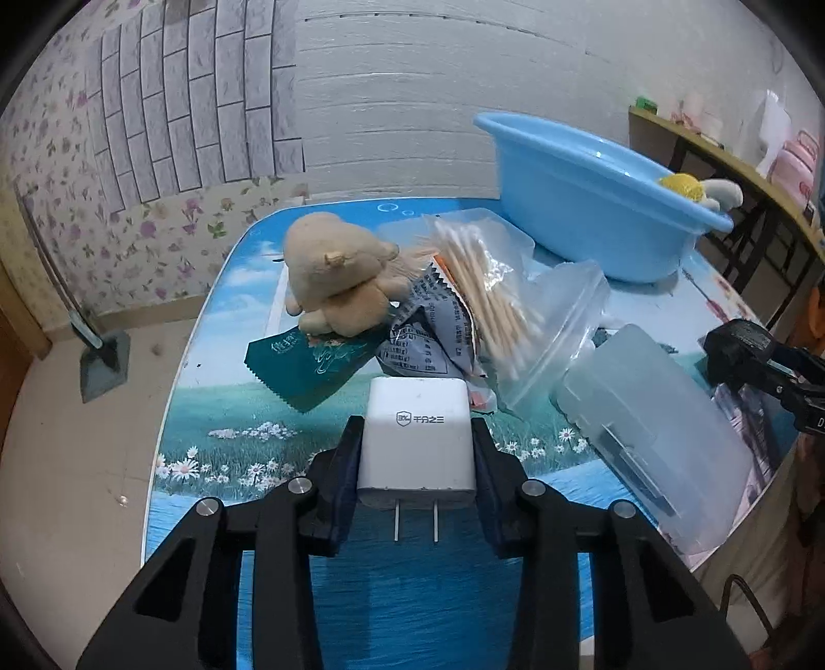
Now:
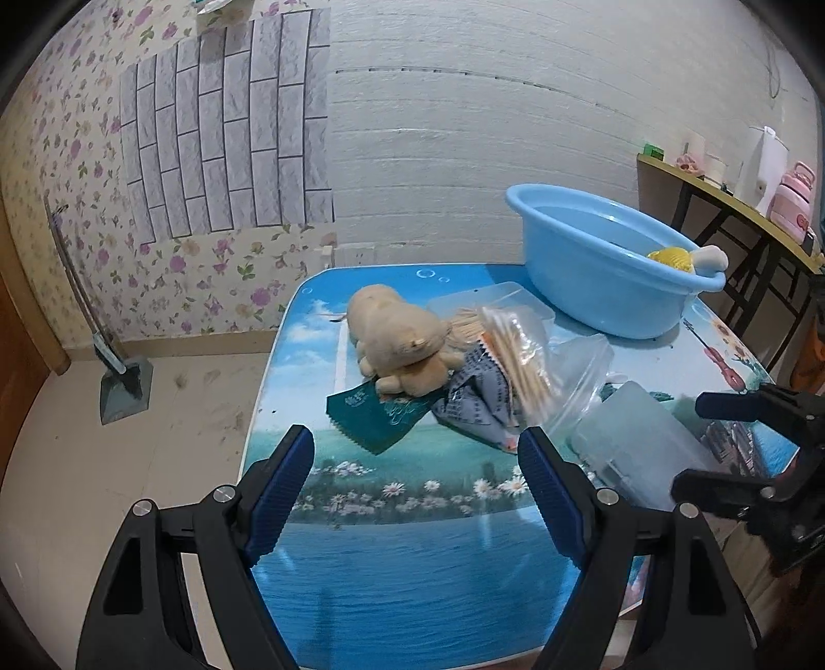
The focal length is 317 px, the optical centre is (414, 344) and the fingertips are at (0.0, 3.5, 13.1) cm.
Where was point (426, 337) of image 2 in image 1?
[346, 252]
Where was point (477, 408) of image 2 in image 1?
[428, 351]
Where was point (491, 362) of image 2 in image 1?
[446, 290]
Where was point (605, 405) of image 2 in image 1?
[600, 353]
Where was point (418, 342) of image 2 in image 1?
[332, 257]
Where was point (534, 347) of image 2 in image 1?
[503, 269]
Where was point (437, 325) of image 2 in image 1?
[372, 243]
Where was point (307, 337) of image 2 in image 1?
[246, 280]
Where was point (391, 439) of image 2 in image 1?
[320, 393]
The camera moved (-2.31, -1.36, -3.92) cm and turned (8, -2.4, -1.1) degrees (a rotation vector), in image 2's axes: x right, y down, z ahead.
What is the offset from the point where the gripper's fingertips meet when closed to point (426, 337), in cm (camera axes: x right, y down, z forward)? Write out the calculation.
Match in image 1: (346, 252)
Lens distortion: small
Without the rotation = (346, 252) rotated by (-8, 2.4, 1.1) degrees = (363, 298)
Parallax in x = 363 − 426 = -63 px
Pixels from centre = 363 − 414 = -51 px
Depth = (focal length × move right − pixels from centre × move ahead) / parallax = (317 × (-2.31) − (-51) × (-3.92)) / (-63) = (-732.27 − 199.92) / (-63) = -932.19 / (-63) = 14.8 cm
Right of the camera = (x − centre x) × depth / focal length = (426 − 414) × 14.8 / 317 = 0.6 cm
Down from the camera = (y − centre y) × depth / focal length = (337 − 344) × 14.8 / 317 = -0.3 cm
Offset = (right, down, depth) − fingertips = (0.6, -0.3, 14.8) − (0.0, 3.5, 13.1) = (0.6, -3.8, 1.7) cm
Is that point where the fingertips would close? no
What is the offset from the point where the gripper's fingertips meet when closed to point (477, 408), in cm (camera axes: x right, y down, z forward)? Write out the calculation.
Match in image 1: (428, 351)
Lens distortion: small
Without the rotation = (428, 351) rotated by (-8, 2.4, 1.1) degrees = (441, 396)
Parallax in x = 441 − 477 = -36 px
Pixels from centre = 441 − 414 = 27 px
Depth = (focal length × move right − pixels from centre × move ahead) / parallax = (317 × (-2.31) − 27 × (-3.92)) / (-36) = (-732.27 − (-105.84)) / (-36) = -626.43 / (-36) = 17.4 cm
Right of the camera = (x − centre x) × depth / focal length = (477 − 414) × 17.4 / 317 = 3.5 cm
Down from the camera = (y − centre y) × depth / focal length = (408 − 344) × 17.4 / 317 = 3.5 cm
Offset = (right, down, depth) − fingertips = (3.5, 3.5, 17.4) − (0.0, 3.5, 13.1) = (3.5, 0.0, 4.3) cm
Is that point where the fingertips would close? no
